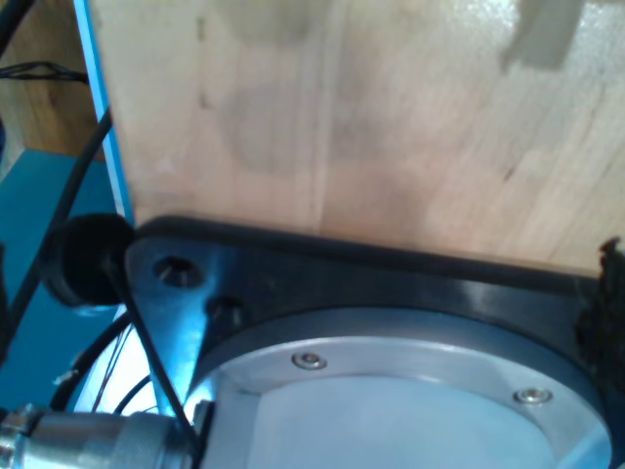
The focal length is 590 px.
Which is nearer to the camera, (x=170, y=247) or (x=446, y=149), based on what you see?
(x=446, y=149)

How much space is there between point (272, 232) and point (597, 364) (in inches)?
3.04

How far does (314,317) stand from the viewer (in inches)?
5.37

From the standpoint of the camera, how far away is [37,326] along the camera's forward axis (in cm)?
108.7

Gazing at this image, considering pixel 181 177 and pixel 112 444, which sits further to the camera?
pixel 112 444

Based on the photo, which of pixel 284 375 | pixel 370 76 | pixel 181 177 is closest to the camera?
pixel 370 76

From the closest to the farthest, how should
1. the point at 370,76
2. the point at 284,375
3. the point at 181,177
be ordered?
the point at 370,76, the point at 181,177, the point at 284,375

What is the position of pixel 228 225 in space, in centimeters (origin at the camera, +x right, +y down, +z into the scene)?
(-1.8, -0.3, 12.7)

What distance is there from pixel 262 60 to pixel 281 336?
6.6 centimetres

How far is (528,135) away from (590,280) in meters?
0.04

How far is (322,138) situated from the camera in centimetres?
10.7

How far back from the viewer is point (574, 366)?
142 millimetres

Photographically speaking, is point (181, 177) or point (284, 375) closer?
point (181, 177)

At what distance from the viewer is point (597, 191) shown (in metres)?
0.11

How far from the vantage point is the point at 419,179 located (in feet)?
0.36

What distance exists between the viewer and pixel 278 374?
14.8 centimetres

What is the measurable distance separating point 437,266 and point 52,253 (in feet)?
0.28

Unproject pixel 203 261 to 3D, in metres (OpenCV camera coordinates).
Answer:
(-0.023, 0.005, 0.130)

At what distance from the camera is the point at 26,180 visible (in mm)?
1195

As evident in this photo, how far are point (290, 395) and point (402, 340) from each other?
0.03 meters

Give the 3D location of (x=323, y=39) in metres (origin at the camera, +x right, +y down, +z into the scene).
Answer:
(0.002, -0.031, 0.093)

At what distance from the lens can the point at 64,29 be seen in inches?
36.80

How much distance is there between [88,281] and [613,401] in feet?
0.43
